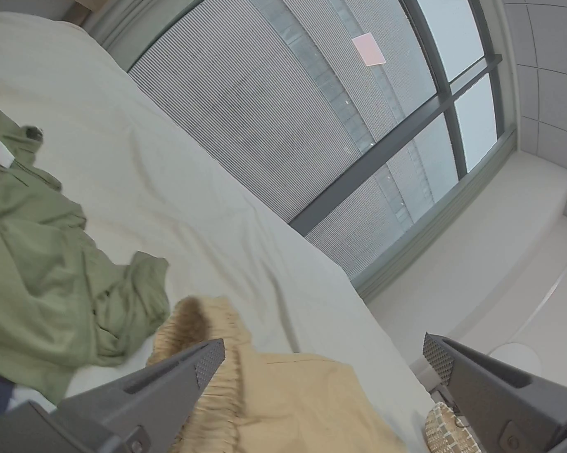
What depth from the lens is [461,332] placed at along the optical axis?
4.896 ft

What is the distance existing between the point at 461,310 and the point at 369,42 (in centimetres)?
217.8

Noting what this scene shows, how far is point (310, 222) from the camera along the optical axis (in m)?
1.496

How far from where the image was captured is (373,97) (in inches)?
48.75

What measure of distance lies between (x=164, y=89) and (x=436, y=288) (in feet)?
8.125

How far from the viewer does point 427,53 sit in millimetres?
1087

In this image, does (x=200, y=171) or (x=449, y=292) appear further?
(x=449, y=292)

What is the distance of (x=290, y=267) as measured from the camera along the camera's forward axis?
2.136ft

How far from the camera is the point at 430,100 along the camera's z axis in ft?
4.320

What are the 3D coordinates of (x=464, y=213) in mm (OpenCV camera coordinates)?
(1865, -158, 1733)

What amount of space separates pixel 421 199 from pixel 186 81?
2.025m

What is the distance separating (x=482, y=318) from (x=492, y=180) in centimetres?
158.2

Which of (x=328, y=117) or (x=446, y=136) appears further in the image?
(x=446, y=136)

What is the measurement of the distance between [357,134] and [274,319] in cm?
138.1

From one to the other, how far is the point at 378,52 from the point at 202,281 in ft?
5.311

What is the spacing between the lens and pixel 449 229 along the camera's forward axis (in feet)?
5.838

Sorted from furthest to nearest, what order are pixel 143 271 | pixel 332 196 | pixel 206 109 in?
pixel 332 196, pixel 206 109, pixel 143 271

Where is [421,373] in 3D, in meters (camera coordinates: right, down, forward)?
(1.451, 1.625, 1.713)

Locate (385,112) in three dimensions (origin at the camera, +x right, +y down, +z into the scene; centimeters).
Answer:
(69.9, -82.9, 131.4)

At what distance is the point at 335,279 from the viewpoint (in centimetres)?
106.4

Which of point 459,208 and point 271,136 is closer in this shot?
point 271,136

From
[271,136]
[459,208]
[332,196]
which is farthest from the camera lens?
[459,208]

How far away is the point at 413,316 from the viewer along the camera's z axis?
1618 mm
